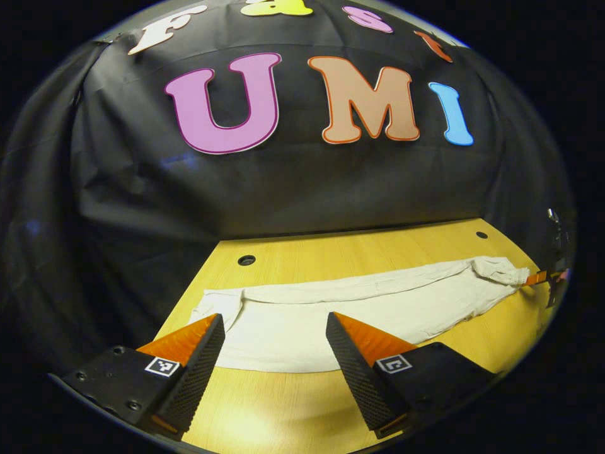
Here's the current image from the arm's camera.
The distance between the lens and the surface at (337,192) is 33.9 cm.
The distance between the lens and the surface at (354,354) is 8.7 cm.
By my estimate, the surface at (417,139) is 28.3 cm from the camera.
The distance between the lens and the surface at (293,89) is 22.6 cm.
